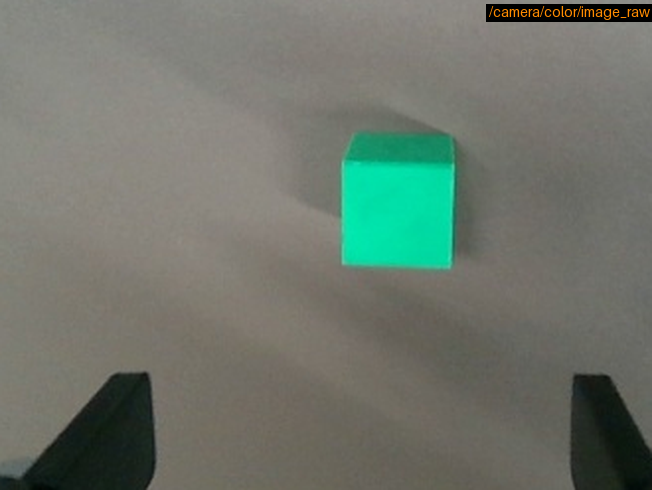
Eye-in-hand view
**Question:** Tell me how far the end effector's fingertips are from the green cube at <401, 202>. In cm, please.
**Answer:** 7.1

